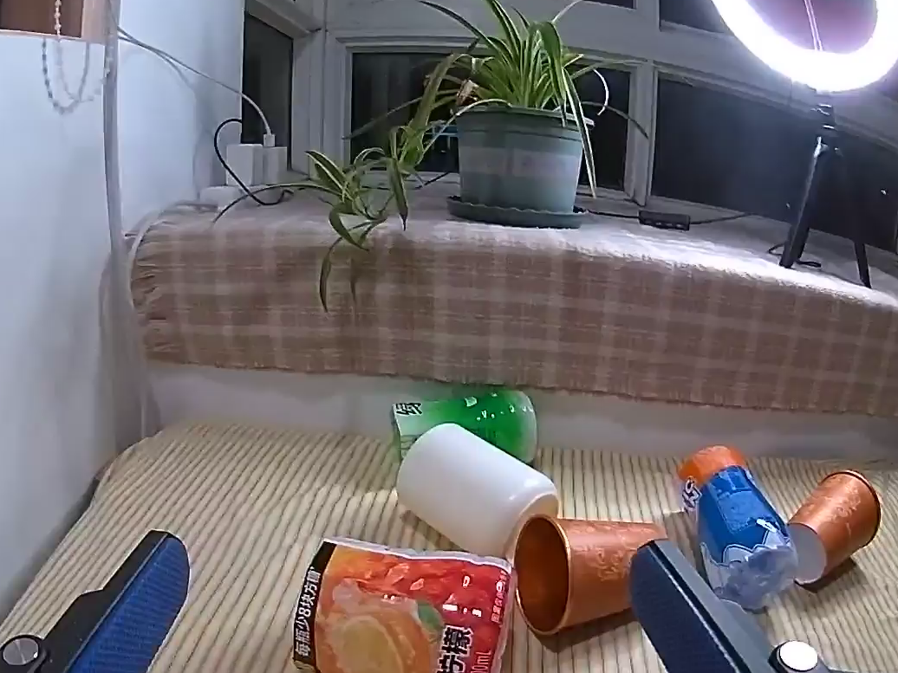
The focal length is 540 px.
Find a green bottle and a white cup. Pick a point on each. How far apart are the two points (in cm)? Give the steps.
Green bottle: pixel (504, 417), depth ≈ 43.7 cm
White cup: pixel (461, 484), depth ≈ 34.9 cm
Difference across the image ≈ 6.0 cm
Depth difference = 43.7 - 34.9 = 8.8 cm
Distance = sqrt(difference across the image^2 + depth difference^2) = sqrt(6.0^2 + 8.8^2) = 10.7 cm
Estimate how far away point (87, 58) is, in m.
0.361
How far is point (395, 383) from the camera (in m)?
0.491
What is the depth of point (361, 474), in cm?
45.7
